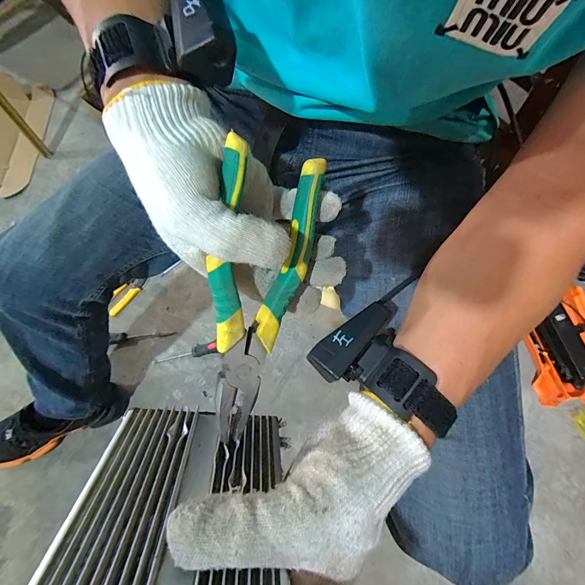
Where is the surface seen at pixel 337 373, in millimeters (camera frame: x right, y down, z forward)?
(34, 58, 241)

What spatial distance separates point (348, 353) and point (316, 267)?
67mm

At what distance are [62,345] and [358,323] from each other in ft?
1.575

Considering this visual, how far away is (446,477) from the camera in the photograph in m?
0.234

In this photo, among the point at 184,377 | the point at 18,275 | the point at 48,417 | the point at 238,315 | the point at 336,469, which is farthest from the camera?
the point at 184,377

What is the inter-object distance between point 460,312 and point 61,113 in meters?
1.294

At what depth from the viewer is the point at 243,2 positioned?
25.4 centimetres

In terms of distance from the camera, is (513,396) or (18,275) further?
(18,275)

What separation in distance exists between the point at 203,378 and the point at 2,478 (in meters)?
0.421

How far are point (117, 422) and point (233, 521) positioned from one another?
2.305ft

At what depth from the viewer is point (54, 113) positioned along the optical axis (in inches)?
40.50

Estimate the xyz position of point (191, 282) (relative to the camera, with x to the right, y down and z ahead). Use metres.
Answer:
(-0.253, -0.028, 0.857)

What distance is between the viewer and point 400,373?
8.58 inches

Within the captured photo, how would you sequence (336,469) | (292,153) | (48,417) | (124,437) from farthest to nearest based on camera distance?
(48,417) > (292,153) > (124,437) > (336,469)

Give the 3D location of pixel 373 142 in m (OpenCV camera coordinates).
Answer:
(0.079, -0.145, 0.309)

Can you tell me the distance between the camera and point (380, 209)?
0.308m

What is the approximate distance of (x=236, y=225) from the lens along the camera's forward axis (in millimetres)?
189

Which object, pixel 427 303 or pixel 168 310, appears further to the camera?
pixel 168 310

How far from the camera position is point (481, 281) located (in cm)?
22.3

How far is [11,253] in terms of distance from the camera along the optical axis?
0.390 meters

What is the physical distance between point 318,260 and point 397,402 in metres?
0.110

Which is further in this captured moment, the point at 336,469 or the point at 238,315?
the point at 238,315

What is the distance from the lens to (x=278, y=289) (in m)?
0.231
